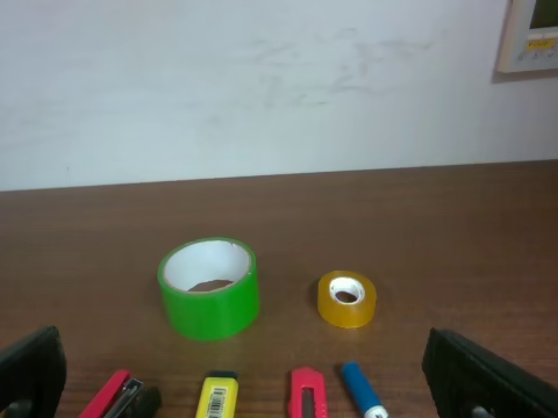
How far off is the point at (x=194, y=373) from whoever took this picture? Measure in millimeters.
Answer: 296
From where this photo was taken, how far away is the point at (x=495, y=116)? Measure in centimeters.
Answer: 59.8
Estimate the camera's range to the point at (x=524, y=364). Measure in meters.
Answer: 0.298
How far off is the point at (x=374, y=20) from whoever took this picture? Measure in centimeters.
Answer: 52.5
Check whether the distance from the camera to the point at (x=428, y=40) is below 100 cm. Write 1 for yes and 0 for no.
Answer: 1
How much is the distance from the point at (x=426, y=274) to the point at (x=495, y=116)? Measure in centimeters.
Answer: 34.2
